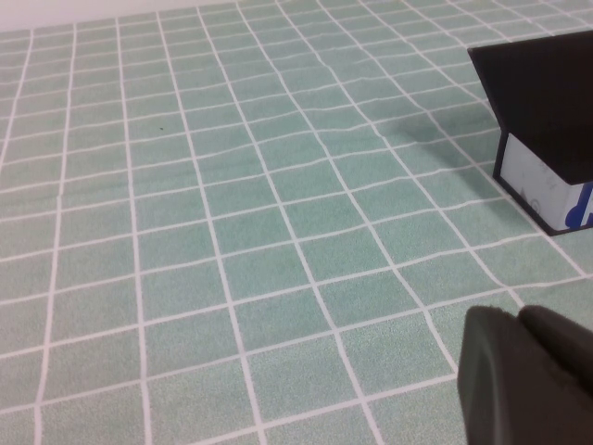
Between pixel (269, 142) and pixel (40, 93), the one lying at greater depth is pixel (40, 93).
With pixel (405, 185) set to zero depth, pixel (227, 72) sits at 17.3 cm.
The image puts pixel (123, 182) at a depth of 41.9 cm.
As for pixel (128, 44) and pixel (273, 80), the farther away is pixel (128, 44).
In the real scene, pixel (40, 93) and pixel (269, 142) are separated by 25.8 cm, point to point.
